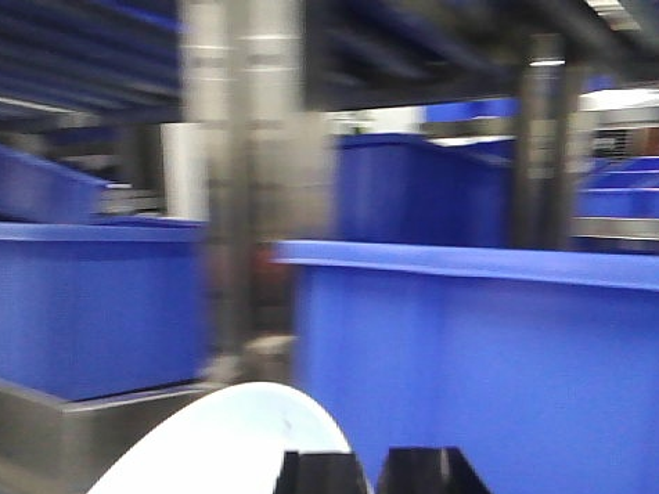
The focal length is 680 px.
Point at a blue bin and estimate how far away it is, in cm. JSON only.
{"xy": [69, 312], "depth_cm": 60.8}
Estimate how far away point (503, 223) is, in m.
1.032
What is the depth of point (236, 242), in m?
0.551
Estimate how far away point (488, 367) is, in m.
0.391
